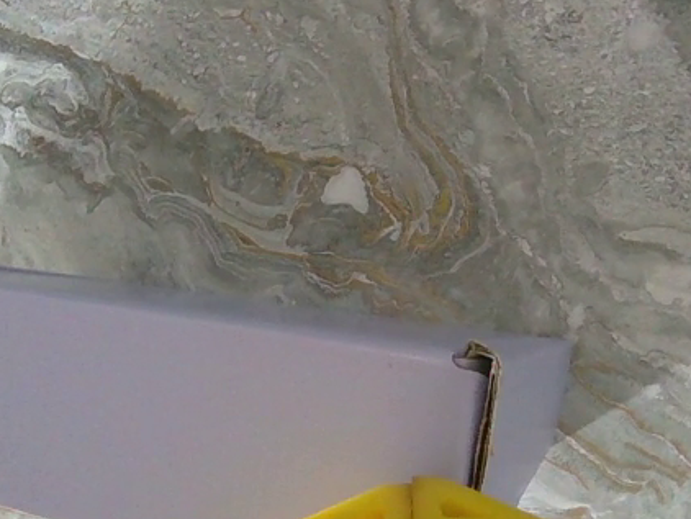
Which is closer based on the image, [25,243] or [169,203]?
[169,203]

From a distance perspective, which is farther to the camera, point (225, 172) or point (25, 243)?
point (25, 243)

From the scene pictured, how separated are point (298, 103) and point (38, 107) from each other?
14.9 cm

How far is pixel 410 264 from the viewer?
252 mm

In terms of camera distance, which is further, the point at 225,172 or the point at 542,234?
the point at 225,172

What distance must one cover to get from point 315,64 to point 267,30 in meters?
0.031

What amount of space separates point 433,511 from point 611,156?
18.3 centimetres

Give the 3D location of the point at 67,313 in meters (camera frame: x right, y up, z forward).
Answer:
(-0.056, -0.011, 0.135)

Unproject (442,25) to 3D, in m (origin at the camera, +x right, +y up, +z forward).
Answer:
(0.039, 0.095, 0.257)

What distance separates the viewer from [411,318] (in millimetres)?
250

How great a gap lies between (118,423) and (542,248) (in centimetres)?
16.1

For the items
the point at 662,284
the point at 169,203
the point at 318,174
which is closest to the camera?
the point at 662,284

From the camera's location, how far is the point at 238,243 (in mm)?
285

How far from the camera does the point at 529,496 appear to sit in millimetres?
224

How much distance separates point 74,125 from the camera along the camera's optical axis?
330mm

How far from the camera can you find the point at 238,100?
29.3 centimetres

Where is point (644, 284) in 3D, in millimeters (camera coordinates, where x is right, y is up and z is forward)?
(105, -9, 216)

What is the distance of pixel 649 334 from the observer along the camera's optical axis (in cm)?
21.4

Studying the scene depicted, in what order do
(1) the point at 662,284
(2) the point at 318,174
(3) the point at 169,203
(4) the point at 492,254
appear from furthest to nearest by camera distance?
(3) the point at 169,203
(2) the point at 318,174
(4) the point at 492,254
(1) the point at 662,284

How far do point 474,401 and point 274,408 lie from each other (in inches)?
1.42

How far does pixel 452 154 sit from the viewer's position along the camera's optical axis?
0.250m

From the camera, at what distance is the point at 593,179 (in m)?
0.227
